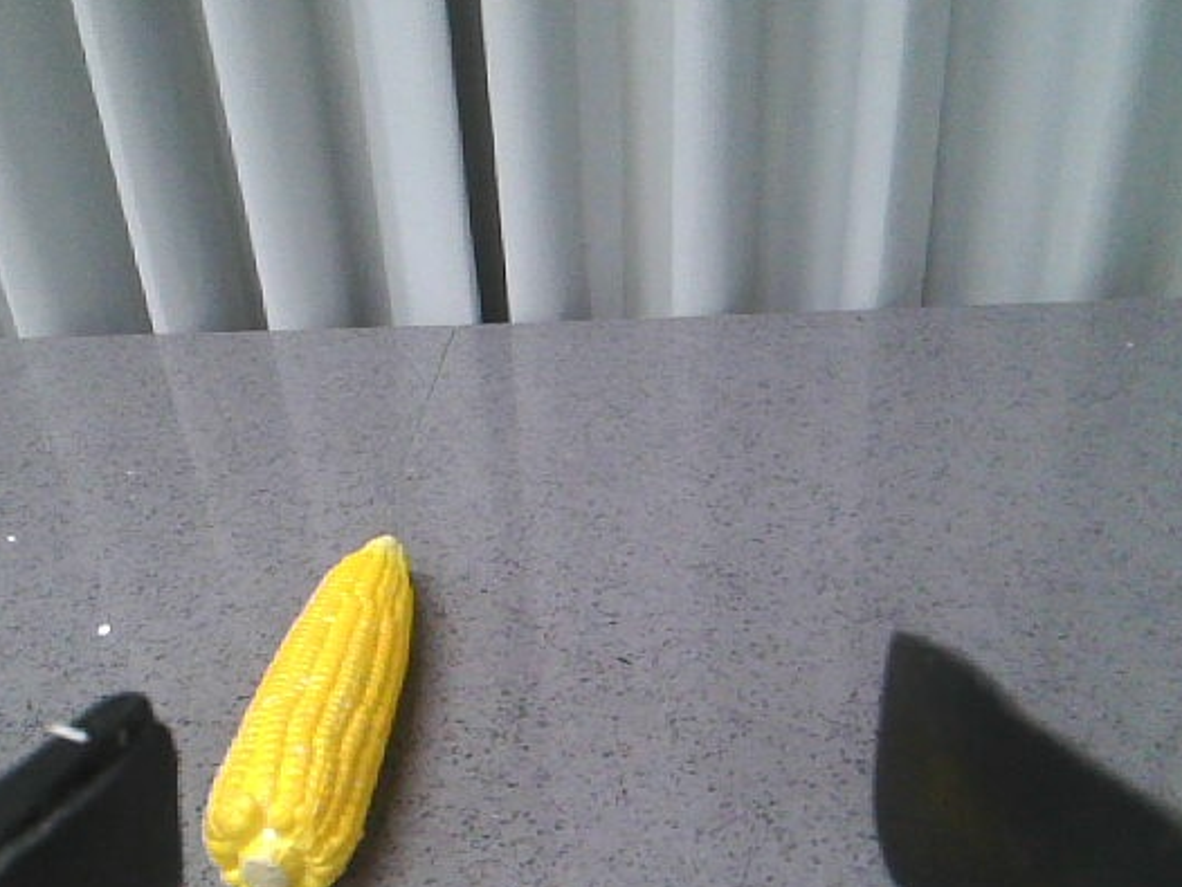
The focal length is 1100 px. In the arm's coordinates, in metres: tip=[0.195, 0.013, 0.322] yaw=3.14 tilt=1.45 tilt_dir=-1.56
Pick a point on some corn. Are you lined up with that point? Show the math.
Corn: at (322, 719)
Where the gripper would land if it went straight down: below the picture
Offset right in the picture ≈ -0.084 m
Offset up in the picture ≈ 0.195 m
Picture right, in the arm's axes = (cos(yaw), sin(yaw)) = (cos(3.14), sin(3.14)) = (-1.000, 0.002)
Picture up, in the arm's axes = (-sin(yaw), cos(yaw)) = (-0.002, -1.000)
Move = offset right * picture right + offset up * picture up = -0.084 * (-1.000, 0.002) + 0.195 * (-0.002, -1.000) = (0.084, -0.195) m
New position = tip + move = (0.195, 0.013) + (0.084, -0.195) = (0.279, -0.182) m
Distance to move = sqrt(0.084^2 + (-0.195)^2) = 0.212 m
Lined up (within 0.02 m)? 0.212 >= 0.02, so no
